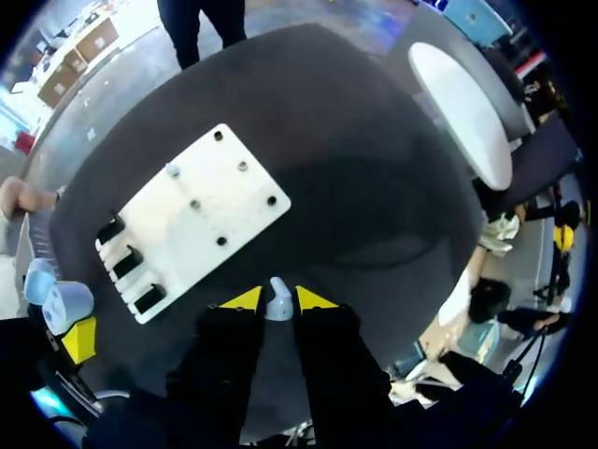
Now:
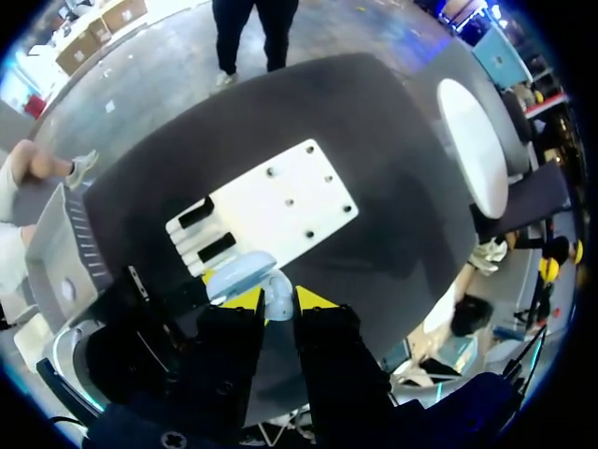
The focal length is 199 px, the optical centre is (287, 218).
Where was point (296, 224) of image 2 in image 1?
[205, 231]
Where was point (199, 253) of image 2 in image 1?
[114, 269]
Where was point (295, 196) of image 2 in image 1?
[202, 196]
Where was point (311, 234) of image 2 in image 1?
[223, 240]
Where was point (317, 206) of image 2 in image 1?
[229, 203]
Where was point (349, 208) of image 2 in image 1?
[274, 199]
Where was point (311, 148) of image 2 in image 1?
[218, 133]
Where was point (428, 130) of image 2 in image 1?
[395, 89]
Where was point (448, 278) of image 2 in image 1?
[450, 277]
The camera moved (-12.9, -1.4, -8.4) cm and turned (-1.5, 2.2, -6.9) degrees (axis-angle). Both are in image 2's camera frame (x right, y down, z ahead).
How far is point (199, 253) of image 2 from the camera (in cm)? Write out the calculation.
Match in image 1: (114, 269)
Lens distortion: too large to triangulate
Estimated depth ~ 26.9 cm
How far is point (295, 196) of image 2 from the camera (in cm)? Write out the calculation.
Match in image 1: (202, 196)
Lens distortion: too large to triangulate
Estimated depth ~ 32.0 cm
